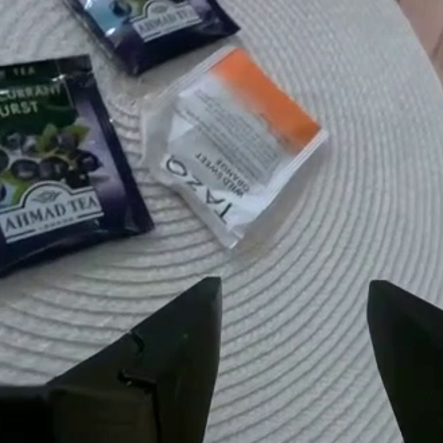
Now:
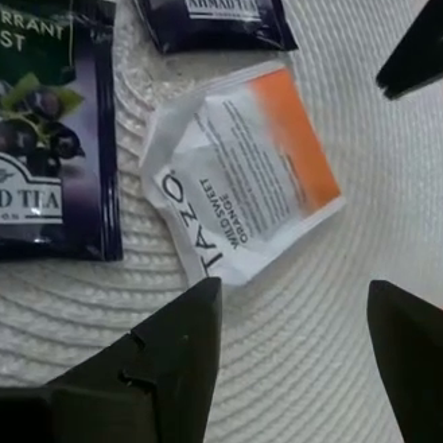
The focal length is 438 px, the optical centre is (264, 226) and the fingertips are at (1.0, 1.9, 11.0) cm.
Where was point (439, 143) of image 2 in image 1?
[409, 56]
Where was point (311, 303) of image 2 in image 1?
[327, 222]
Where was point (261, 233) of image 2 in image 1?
[259, 179]
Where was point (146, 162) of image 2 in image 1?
[147, 155]
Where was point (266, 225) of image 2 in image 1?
[261, 172]
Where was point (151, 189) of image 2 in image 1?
[160, 173]
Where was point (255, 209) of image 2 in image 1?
[247, 163]
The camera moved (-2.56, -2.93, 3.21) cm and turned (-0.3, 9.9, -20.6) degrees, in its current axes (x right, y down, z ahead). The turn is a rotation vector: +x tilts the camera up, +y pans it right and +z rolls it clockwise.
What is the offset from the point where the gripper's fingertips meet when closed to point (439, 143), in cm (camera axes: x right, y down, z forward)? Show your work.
Match in image 1: (409, 56)
Lens distortion: small
With the camera's turn undone = (409, 56) rotated by (0.3, -9.9, 20.6) degrees = (378, 108)
Shift in x = 378 − 439 = -61 px
Pixels from centre = 378 − 264 = 114 px
Depth = (focal length × move right − pixels from centre × move ahead) / shift = (438 × (-2.56) − 114 × 3.21) / (-61) = (-1121.28 − 365.94) / (-61) = -1487.22 / (-61) = 24.4 cm
Right of the camera = (x − centre x) × depth / focal length = (439 − 264) × 24.4 / 438 = 9.7 cm
Down from the camera = (y − centre y) × depth / focal length = (143 − 226) × 24.4 / 438 = -4.6 cm
Offset = (right, down, depth) − fingertips = (9.7, -4.6, 24.4) − (1.0, 1.9, 11.0) = (8.7, -6.5, 13.4) cm
Between the fingers? no
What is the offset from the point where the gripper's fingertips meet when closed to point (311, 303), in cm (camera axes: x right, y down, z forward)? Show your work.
Match in image 1: (327, 222)
Lens distortion: small
With the camera's turn undone = (327, 222) rotated by (0.3, -9.9, 20.6) degrees = (250, 229)
Shift in y = 229 − 303 = -74 px
Pixels from centre = 229 − 226 = 3 px
Depth = (focal length × move down − pixels from centre × move ahead) / shift = (438 × (-2.93) − 3 × 3.21) / (-74) = (-1283.34 − 9.63) / (-74) = -1292.97 / (-74) = 17.5 cm
Right of the camera = (x − centre x) × depth / focal length = (311 − 264) × 17.5 / 438 = 1.9 cm
Down from the camera = (y − centre y) × depth / focal length = (303 − 226) × 17.5 / 438 = 3.1 cm
Offset = (right, down, depth) − fingertips = (1.9, 3.1, 17.5) − (1.0, 1.9, 11.0) = (0.9, 1.2, 6.5) cm
Between the fingers? no
